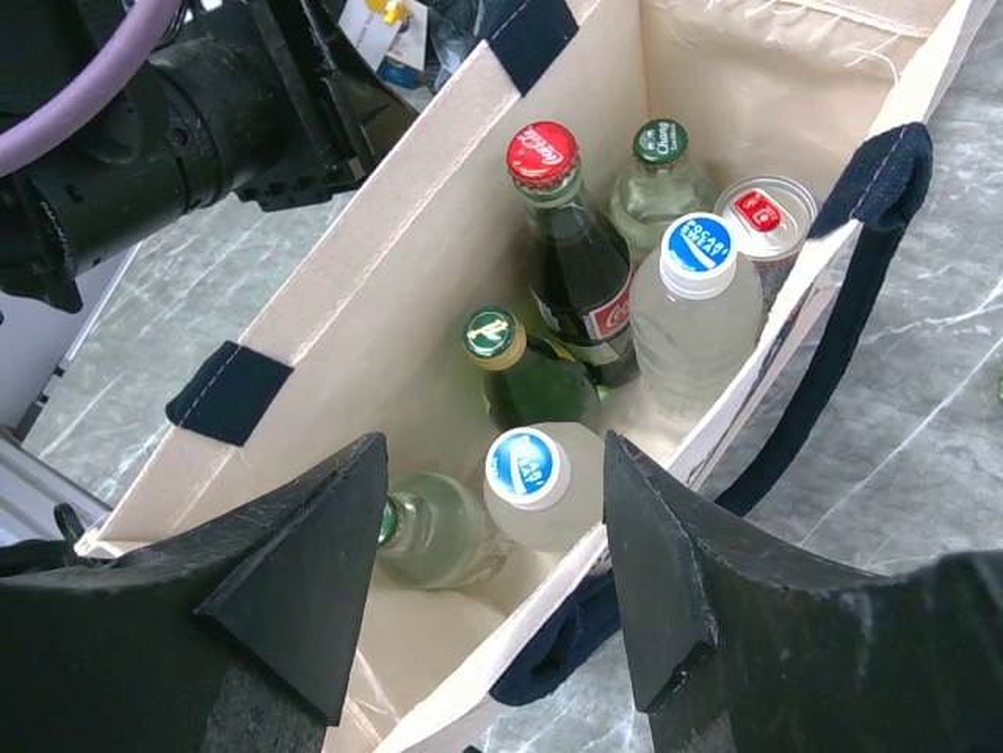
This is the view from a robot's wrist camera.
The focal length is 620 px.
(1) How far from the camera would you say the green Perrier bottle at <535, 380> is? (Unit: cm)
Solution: 32.1cm
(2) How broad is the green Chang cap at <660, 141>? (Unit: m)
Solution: 0.026m
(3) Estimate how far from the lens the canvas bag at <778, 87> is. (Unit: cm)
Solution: 28.1cm
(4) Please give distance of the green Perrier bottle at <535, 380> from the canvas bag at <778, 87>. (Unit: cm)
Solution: 17.9cm
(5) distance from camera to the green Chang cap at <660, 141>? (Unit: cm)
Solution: 30.9cm
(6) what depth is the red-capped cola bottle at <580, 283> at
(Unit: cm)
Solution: 30.0cm
